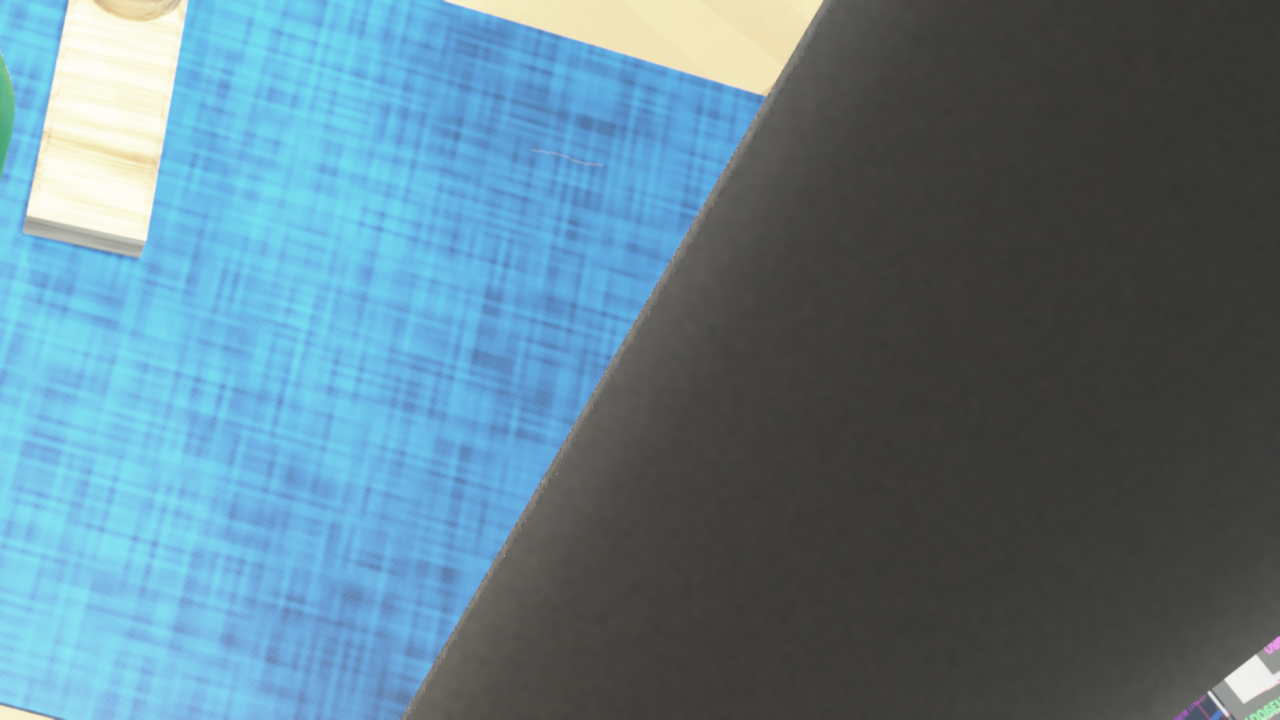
Query: Give me the depth of the point at column 928, row 407.
A. 26.2 cm
B. 70.6 cm
C. 43.0 cm
D. 115.7 cm
Result: A.
Query: Which of the point at column 335, row 117 and the point at column 1066, row 28 is at the front, depth-wise?
A. the point at column 335, row 117
B. the point at column 1066, row 28
Result: B.
Query: In this image, which is closer: the point at column 977, row 707 or the point at column 488, row 710?
A. the point at column 488, row 710
B. the point at column 977, row 707
Result: B.
Query: The point at column 18, row 120 vs the point at column 974, row 693: is the first one farther from the camera?
A. Yes
B. No
Result: A.
